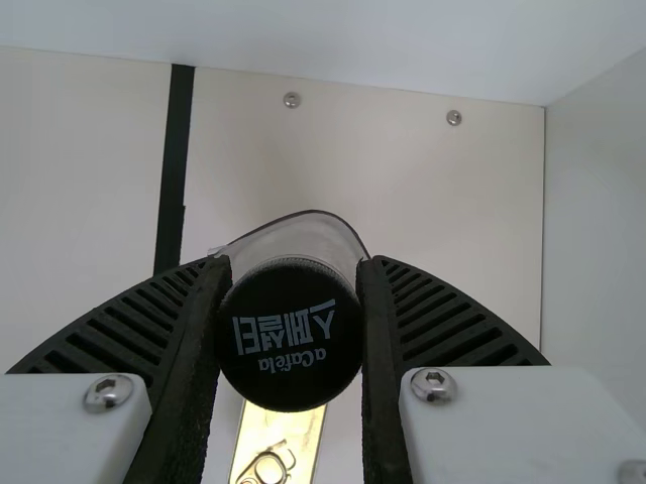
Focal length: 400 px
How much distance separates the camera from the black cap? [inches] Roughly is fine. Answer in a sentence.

From the lens, the black cap is about 4 inches away.

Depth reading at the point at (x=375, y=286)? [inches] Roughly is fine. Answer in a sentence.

Looking through the camera, the point at (x=375, y=286) is about 4 inches away.

